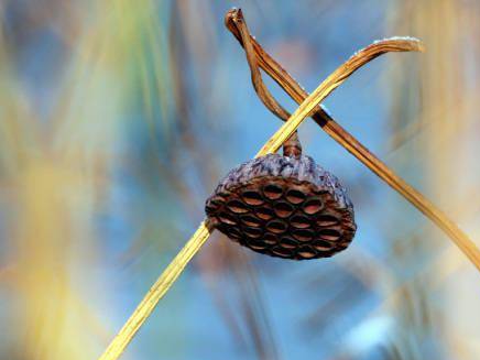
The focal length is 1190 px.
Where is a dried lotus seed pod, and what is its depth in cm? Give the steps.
Pixel: (283, 208)
Endpoints: (211, 195), (353, 220)
Apparent span = √((353 - 211)² + (220 - 195)²) = 144 px
Physical span ≈ 9.5 cm
Depth = focal length × physical span / apparent span = 1190 × 9.5 / 144 = 78.5 cm
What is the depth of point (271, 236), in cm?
82.9
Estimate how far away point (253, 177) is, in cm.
75.7
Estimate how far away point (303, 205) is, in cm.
77.7
